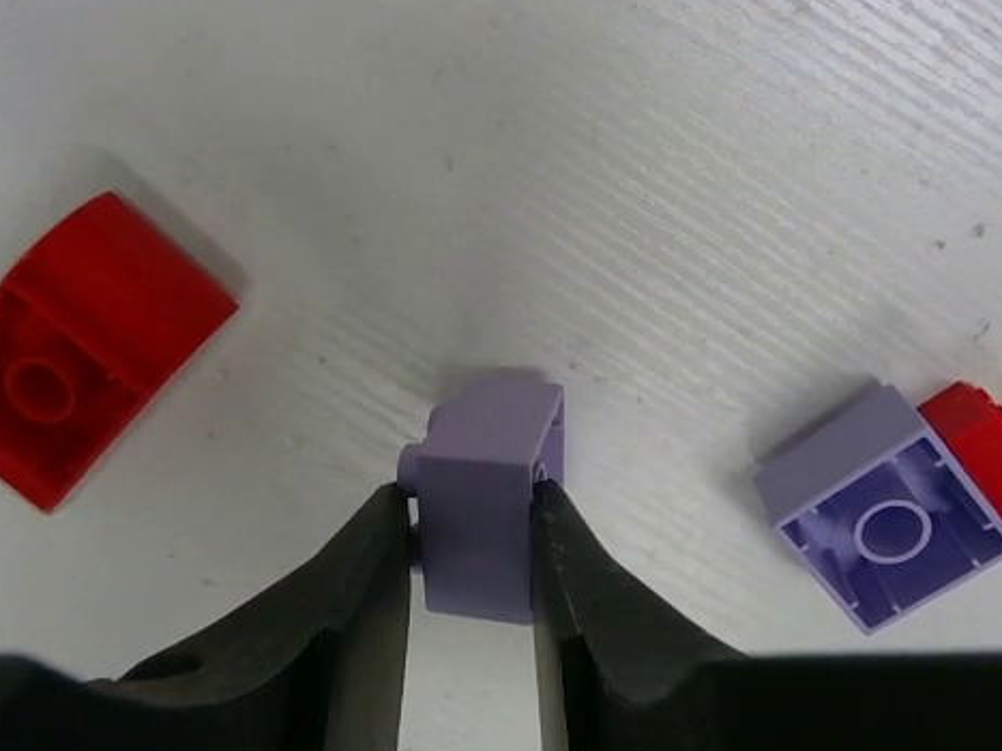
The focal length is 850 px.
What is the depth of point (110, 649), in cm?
20.4
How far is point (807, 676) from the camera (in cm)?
3.4
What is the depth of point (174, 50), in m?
0.15
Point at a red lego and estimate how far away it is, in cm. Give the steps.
Position in the image: (97, 316)
Edges: (0, 285), (138, 410)
Span in the image = sqrt((138 - 0)**2 + (410 - 285)**2) = 186 px
Actual span ~ 3.1 cm
Distance = focal length * actual span / span in the image = 850 * 3.1 / 186 = 14.2 cm
